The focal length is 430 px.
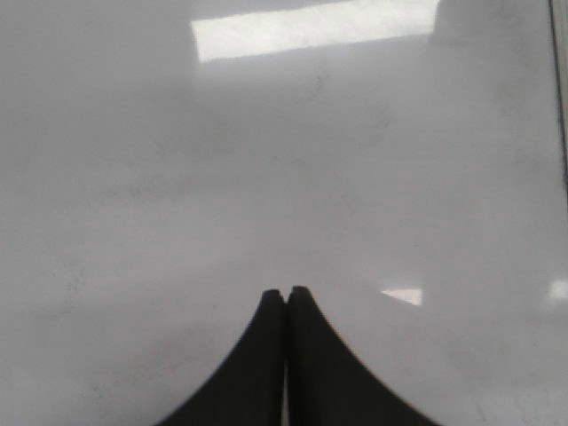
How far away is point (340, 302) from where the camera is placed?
15.3 centimetres

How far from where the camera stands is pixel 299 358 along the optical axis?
8.1 cm

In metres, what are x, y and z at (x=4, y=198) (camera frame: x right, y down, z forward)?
(-0.104, -0.002, 0.162)

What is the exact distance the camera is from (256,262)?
0.16 meters

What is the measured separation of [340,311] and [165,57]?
112 mm

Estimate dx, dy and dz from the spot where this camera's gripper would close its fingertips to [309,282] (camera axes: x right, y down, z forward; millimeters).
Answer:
(7, -4, 37)

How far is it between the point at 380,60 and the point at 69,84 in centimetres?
11.5

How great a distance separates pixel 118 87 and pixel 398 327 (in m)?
0.13

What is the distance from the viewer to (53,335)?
0.16 meters

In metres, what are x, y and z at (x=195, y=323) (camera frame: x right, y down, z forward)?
(-0.033, 0.043, 0.155)

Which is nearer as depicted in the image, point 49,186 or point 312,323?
point 312,323

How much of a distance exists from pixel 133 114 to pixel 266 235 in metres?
0.07

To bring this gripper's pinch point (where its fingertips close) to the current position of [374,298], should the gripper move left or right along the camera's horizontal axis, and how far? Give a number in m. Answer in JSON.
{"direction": "right", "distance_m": 0.030}

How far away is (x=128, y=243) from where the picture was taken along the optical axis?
159mm

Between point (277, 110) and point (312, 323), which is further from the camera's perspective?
point (277, 110)

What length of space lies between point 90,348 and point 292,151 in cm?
10.1

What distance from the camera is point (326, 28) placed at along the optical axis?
0.16 metres

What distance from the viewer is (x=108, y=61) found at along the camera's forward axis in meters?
0.16

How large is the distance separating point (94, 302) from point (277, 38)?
116mm

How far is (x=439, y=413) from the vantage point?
0.485 ft

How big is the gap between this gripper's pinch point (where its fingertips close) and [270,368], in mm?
41

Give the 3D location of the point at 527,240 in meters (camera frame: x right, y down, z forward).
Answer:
(0.082, 0.013, 0.150)

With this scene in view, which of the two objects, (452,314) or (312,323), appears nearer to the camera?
(312,323)

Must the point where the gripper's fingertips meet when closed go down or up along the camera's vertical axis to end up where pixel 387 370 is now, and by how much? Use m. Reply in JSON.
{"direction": "down", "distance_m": 0.025}

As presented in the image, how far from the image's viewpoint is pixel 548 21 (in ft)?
0.50
